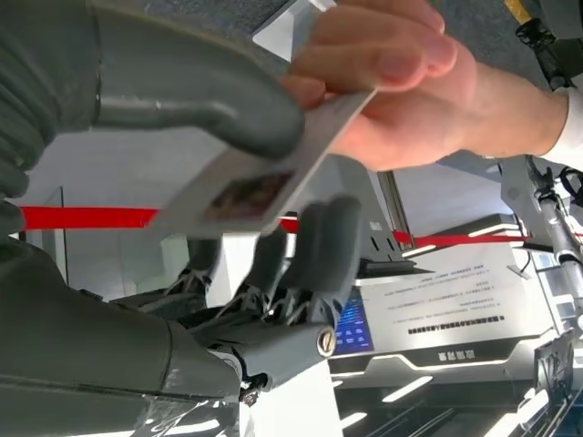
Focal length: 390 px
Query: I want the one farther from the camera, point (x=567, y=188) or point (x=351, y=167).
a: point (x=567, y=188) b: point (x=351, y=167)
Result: a: point (x=567, y=188)
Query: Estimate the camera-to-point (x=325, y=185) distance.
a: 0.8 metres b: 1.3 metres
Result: b: 1.3 metres
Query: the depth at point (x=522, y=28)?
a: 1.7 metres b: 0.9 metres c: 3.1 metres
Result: a: 1.7 metres
